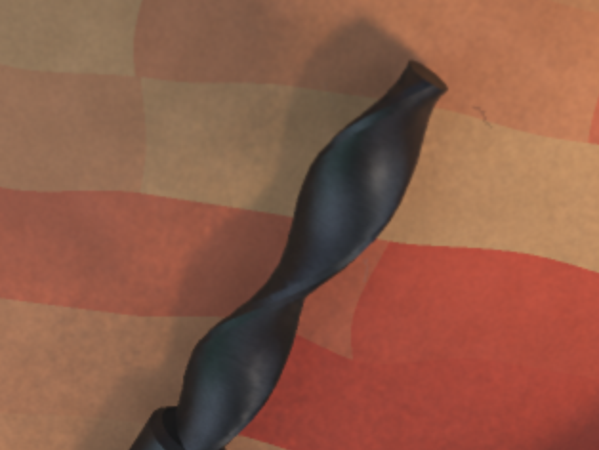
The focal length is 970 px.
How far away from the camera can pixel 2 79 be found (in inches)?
4.97

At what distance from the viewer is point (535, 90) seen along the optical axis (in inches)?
5.14

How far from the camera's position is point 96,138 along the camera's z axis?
13.0 cm

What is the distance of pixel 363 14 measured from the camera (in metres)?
0.125

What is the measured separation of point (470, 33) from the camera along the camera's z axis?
12.7 centimetres

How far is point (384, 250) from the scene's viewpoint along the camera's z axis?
5.46 inches

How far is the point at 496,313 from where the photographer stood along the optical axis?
143 mm

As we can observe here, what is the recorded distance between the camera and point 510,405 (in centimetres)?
15.0
